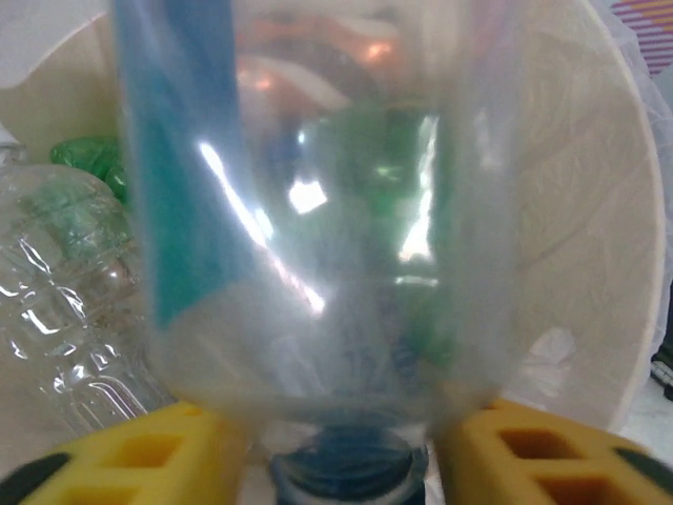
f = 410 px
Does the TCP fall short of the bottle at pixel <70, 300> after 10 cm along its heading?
No.
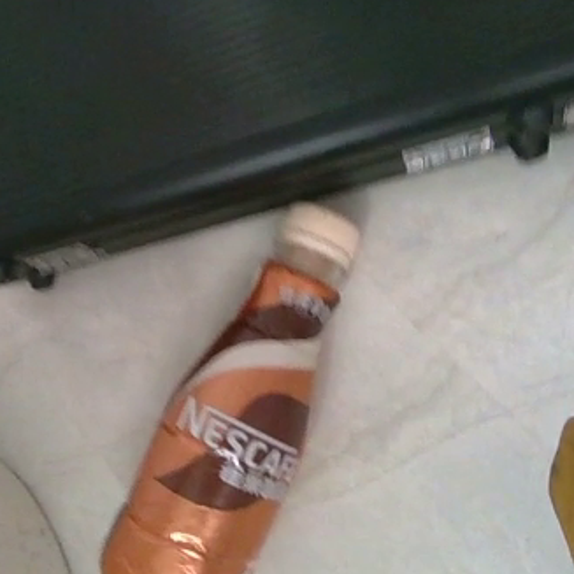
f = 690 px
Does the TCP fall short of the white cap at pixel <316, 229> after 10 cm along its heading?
Yes.
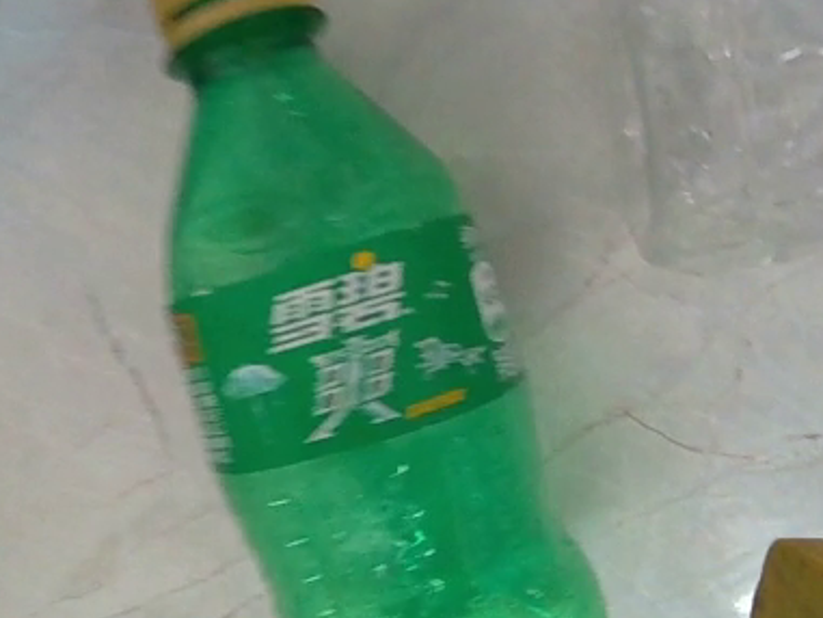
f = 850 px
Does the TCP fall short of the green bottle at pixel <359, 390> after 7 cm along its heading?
No.
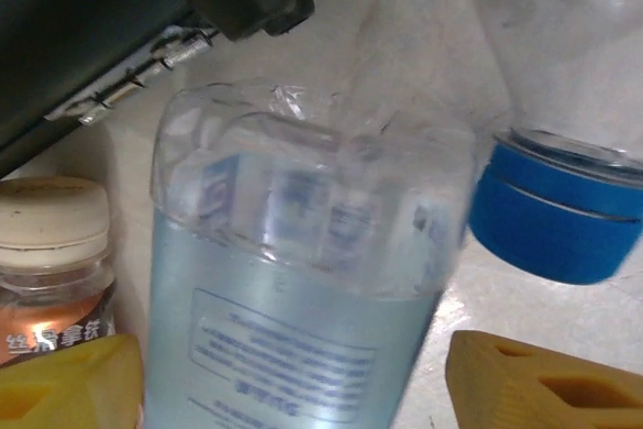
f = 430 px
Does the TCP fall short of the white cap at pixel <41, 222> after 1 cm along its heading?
Yes.
